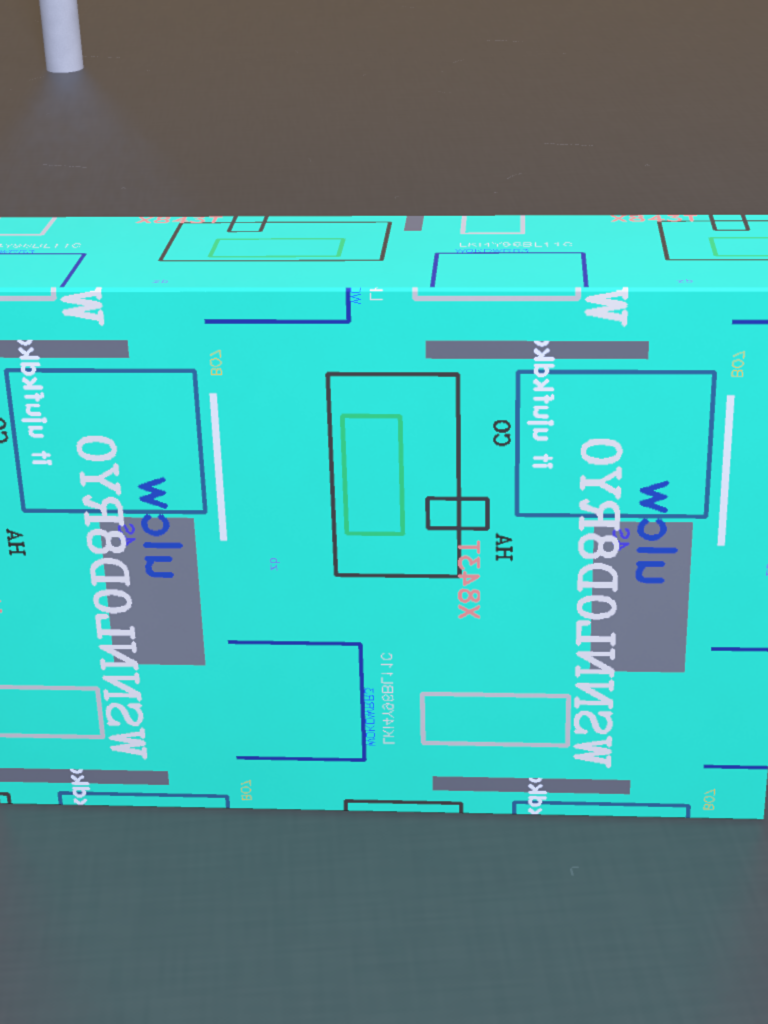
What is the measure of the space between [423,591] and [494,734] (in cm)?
4.8

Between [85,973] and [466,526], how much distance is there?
14.9 centimetres

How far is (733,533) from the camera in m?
0.466

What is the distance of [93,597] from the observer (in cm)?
48.8

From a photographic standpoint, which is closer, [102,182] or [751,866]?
[751,866]

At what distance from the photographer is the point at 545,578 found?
47.6cm

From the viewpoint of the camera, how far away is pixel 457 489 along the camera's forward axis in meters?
0.466

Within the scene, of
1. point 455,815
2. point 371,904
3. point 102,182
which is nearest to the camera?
point 371,904

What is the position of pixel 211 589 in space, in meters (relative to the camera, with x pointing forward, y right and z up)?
(0.484, -0.046, -0.021)

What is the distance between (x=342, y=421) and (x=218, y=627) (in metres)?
0.071

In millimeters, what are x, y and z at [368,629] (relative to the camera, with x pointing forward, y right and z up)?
(486, -4, -32)

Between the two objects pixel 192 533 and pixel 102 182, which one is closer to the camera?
pixel 192 533

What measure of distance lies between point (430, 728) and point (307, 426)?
0.095 m

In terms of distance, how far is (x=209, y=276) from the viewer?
45.5 centimetres

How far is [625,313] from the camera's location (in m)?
0.442

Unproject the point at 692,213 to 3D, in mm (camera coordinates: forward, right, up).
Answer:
(1015, 173, 167)

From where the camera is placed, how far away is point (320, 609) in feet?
1.590

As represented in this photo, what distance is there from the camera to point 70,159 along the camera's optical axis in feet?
3.774

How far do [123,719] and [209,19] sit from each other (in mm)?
1148

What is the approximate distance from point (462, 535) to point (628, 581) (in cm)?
4.5

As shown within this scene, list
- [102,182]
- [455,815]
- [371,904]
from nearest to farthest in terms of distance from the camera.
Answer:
[371,904] → [455,815] → [102,182]

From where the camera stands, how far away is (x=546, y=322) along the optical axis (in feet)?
1.457
